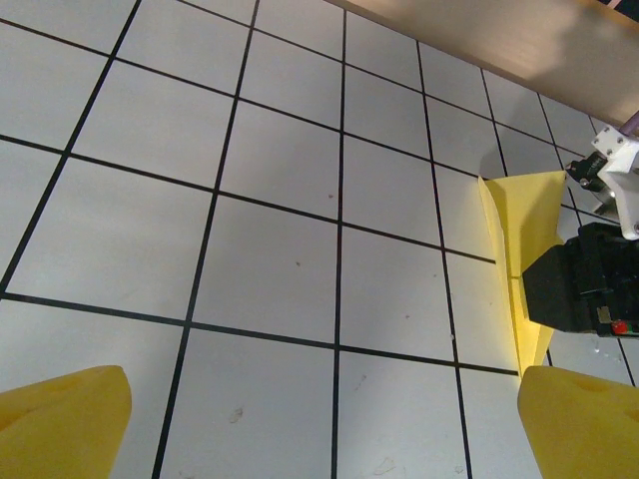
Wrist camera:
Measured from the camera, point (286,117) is 13.8in away.
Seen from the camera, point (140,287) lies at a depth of 9.4in.
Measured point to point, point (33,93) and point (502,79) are 21.0in apart.
